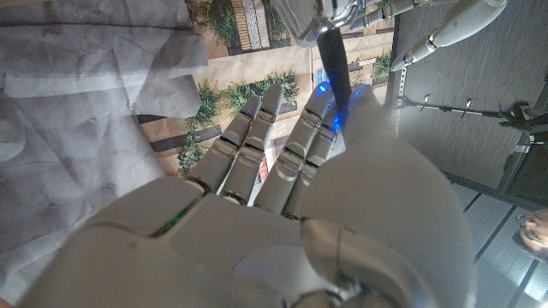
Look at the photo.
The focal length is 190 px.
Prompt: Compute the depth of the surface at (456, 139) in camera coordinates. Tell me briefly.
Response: The depth is 1.56 meters.

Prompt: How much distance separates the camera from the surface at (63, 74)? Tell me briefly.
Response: Somewhere near 0.38 meters.

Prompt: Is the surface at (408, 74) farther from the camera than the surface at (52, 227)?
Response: Yep.

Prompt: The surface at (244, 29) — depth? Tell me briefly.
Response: 0.51 meters.

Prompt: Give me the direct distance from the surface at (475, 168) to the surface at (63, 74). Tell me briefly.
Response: ~2.34 meters

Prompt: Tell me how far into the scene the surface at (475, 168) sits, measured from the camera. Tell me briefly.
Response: That's 1.54 meters.

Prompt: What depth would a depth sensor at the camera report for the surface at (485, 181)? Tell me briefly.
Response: Maybe 1.52 meters.

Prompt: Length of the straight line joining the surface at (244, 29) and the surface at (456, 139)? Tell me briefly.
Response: Approximately 1.88 meters.

